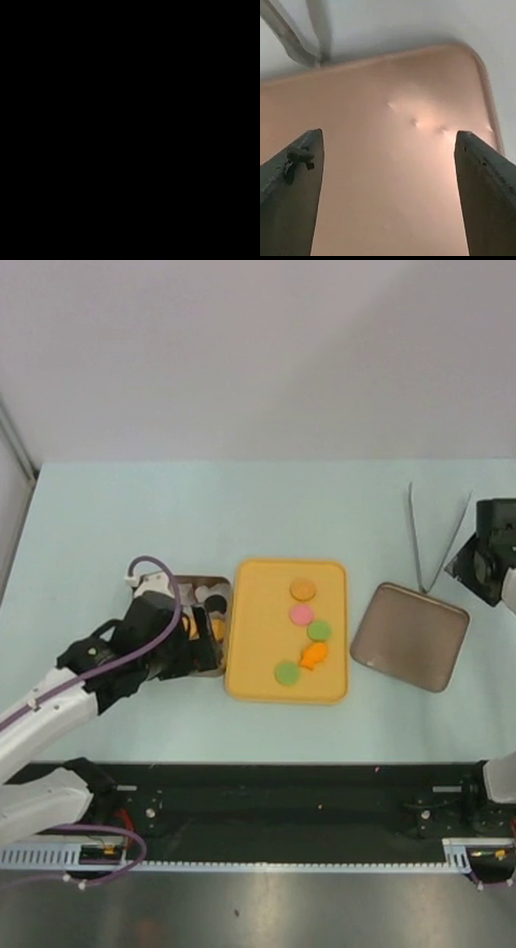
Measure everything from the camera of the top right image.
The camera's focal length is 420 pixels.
distance from camera to the copper lid near x=366, y=186, in cm?
28.3 cm
Would you say point x=354, y=203 or point x=482, y=214 is farther from the camera?
point x=354, y=203
Point x=514, y=173 or point x=375, y=45: which one is nearer the camera?
point x=514, y=173
How far into the scene is point x=341, y=20, counting from the camera, in cm?
25.2 cm
Find the depth of point x=297, y=100. (Unit: cm)
27.5 cm
Camera-to-point x=372, y=77 range, in cm?
25.9 cm
how far between point x=297, y=100 and the copper lid near x=366, y=186
(Unit: cm)
7.3 cm
